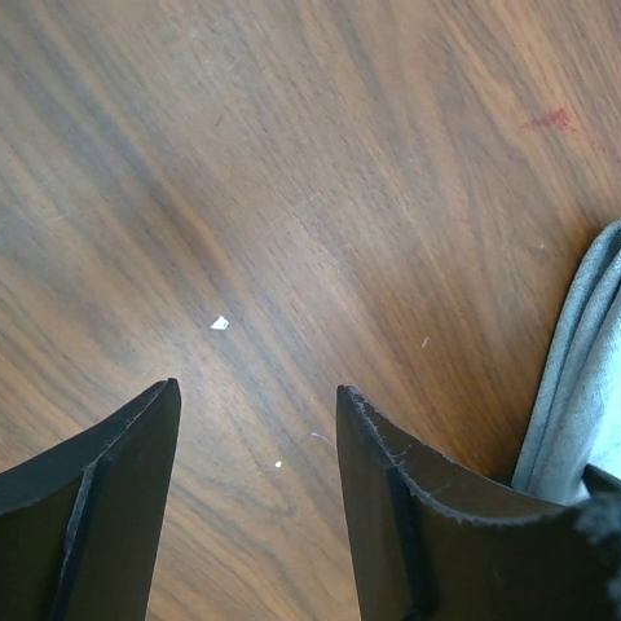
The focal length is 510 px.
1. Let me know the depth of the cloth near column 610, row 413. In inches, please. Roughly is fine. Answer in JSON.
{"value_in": 11}
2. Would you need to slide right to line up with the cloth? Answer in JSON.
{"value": true}
